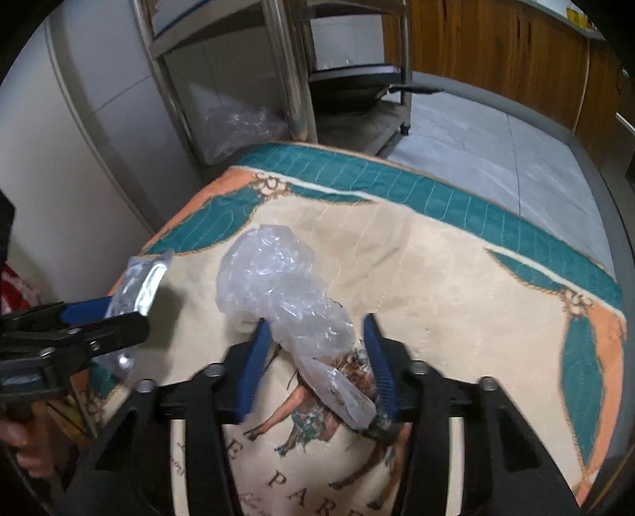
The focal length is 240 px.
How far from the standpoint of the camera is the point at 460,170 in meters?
0.59

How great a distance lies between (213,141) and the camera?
50.2 centimetres

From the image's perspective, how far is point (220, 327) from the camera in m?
0.16

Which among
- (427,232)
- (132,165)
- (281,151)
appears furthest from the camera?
(132,165)

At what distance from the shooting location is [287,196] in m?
0.22

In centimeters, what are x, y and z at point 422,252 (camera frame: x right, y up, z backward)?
(7.8, 0.8, -17.3)

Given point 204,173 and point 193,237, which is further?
point 204,173

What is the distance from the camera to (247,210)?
0.22 meters

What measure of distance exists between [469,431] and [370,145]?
54.3cm

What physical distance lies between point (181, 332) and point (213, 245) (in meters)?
0.08

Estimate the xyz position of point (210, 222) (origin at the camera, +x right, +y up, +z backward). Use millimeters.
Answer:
(-107, 39, -219)

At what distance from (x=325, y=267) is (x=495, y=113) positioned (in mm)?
1416

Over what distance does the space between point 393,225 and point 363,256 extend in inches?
1.50

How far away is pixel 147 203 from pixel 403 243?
1.850 ft

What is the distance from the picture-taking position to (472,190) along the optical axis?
0.54 m

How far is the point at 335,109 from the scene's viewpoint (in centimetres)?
61.2

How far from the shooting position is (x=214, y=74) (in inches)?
16.98

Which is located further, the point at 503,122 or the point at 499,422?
the point at 503,122

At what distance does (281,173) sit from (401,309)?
18.4cm

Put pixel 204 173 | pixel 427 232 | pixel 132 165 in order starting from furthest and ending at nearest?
pixel 204 173, pixel 132 165, pixel 427 232

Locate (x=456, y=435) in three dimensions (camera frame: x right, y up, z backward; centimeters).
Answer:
(8.1, -10.2, -9.9)

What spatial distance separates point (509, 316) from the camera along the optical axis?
0.13 metres

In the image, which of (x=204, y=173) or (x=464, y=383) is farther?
(x=204, y=173)
